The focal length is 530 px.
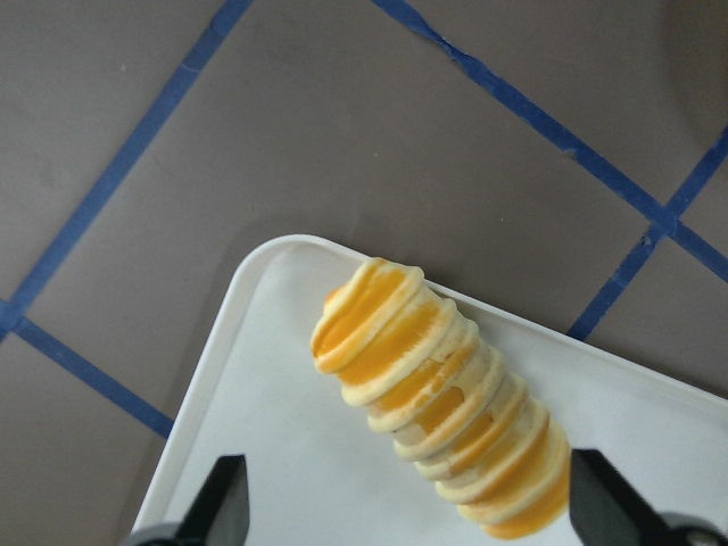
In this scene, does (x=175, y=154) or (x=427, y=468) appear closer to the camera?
(x=427, y=468)

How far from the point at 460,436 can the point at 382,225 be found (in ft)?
0.344

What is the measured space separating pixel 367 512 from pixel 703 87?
273 millimetres

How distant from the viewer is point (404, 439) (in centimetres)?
22.9

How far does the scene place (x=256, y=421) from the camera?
26.4 cm

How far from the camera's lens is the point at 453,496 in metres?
0.229

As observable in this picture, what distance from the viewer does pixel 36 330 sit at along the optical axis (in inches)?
10.19

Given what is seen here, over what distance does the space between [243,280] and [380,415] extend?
93mm

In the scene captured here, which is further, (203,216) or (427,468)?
(203,216)

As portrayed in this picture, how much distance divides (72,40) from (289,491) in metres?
0.244

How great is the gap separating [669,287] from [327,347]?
0.584ft

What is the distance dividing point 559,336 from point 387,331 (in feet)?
0.310

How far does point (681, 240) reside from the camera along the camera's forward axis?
0.268 metres

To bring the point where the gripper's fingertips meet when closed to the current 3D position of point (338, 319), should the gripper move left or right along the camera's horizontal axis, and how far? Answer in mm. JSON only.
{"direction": "left", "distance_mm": 24}

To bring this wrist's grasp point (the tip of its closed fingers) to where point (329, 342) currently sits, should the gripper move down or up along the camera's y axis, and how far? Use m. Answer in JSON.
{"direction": "up", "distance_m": 0.027}

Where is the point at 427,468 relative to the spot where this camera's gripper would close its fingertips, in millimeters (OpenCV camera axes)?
(15, 28, 71)

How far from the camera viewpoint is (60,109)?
253 mm

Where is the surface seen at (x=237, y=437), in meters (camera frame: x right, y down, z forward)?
(-0.065, 0.082, 0.264)

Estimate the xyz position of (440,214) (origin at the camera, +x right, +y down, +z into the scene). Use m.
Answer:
(0.037, -0.029, 0.263)

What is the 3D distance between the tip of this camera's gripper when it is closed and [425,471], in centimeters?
7.8

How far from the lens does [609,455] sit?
27.1cm

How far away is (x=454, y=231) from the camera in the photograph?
26.4 centimetres

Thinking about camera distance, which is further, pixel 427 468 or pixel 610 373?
pixel 610 373

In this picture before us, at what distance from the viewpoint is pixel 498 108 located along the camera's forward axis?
0.855ft

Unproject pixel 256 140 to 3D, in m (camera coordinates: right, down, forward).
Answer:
(-0.053, -0.064, 0.257)
